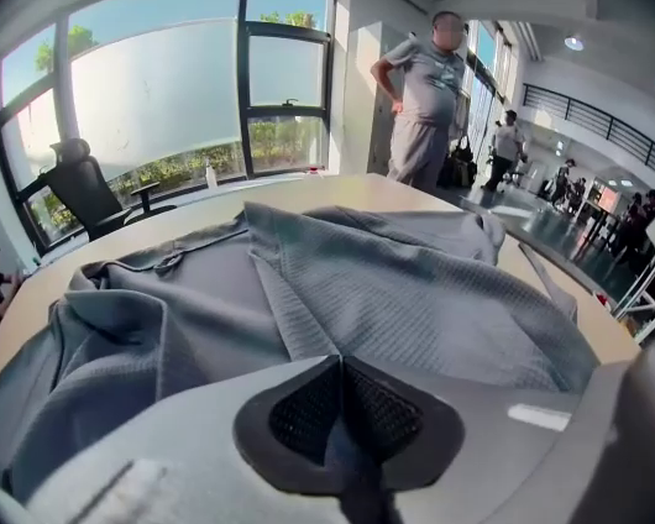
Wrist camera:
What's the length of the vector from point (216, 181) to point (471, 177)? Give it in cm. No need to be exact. 371cm
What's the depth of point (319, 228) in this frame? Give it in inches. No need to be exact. 8in
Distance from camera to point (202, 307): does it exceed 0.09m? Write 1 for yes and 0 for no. 1
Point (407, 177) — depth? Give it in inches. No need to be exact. 44in
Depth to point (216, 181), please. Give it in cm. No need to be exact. 163cm
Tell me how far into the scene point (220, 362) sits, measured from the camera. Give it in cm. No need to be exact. 10cm
